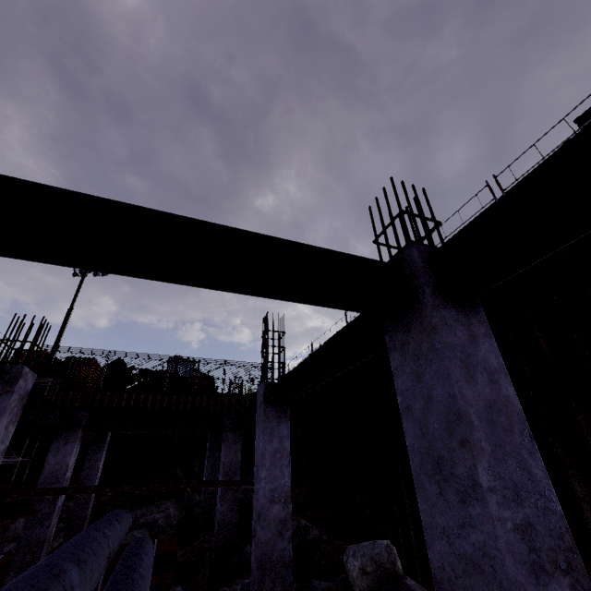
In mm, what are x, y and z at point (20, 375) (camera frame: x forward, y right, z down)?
(5199, -4834, 1405)

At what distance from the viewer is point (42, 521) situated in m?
7.85

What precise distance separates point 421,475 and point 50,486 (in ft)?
34.8

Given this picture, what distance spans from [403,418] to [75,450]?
10558 mm

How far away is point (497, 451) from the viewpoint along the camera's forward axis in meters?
1.91

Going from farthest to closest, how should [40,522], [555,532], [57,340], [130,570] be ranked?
[57,340] > [40,522] > [130,570] > [555,532]

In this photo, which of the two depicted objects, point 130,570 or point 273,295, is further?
point 130,570

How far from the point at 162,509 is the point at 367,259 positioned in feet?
57.5

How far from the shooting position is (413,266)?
2.62 meters

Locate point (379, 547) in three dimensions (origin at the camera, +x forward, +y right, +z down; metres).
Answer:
(4.59, 1.30, 3.91)

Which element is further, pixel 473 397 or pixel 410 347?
pixel 410 347

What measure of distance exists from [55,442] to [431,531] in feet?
35.3

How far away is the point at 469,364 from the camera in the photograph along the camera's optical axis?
86.6 inches

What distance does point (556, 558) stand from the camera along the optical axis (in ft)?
5.55

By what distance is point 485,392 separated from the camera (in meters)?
2.12

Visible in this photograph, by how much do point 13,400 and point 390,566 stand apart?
668 cm

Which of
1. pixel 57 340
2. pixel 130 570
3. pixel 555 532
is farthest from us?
pixel 57 340

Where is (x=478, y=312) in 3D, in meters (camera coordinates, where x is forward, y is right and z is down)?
(2.54, 1.58, 0.15)

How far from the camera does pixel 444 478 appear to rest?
6.56ft

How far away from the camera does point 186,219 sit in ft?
6.95

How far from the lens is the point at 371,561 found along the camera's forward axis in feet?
14.6

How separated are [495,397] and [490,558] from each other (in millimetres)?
942

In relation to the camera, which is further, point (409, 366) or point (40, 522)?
point (40, 522)
